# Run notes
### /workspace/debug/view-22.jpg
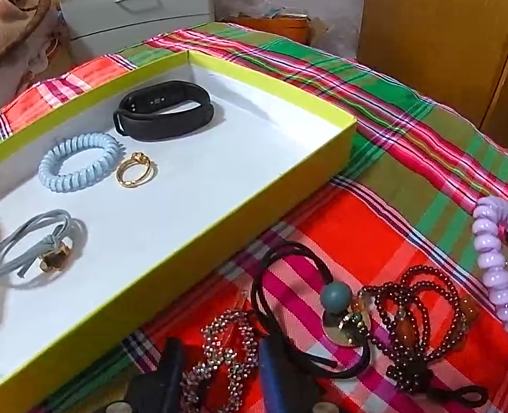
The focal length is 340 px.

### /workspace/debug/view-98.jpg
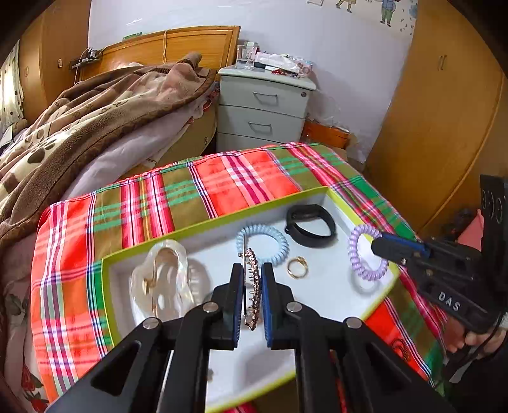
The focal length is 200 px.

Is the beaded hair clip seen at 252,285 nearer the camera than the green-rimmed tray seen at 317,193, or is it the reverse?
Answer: the beaded hair clip
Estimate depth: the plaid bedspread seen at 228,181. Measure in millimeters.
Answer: approx. 266 mm
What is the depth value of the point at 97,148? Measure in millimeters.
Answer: approx. 319 mm
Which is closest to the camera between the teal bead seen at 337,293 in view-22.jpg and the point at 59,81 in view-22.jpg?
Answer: the teal bead seen at 337,293 in view-22.jpg
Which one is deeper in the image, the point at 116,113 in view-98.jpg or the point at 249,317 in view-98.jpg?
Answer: the point at 116,113 in view-98.jpg
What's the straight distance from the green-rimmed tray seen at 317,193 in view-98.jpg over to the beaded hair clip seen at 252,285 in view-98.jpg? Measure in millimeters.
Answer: approx. 170 mm
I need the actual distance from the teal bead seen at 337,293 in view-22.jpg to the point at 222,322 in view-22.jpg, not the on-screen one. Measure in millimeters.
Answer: approx. 47 mm
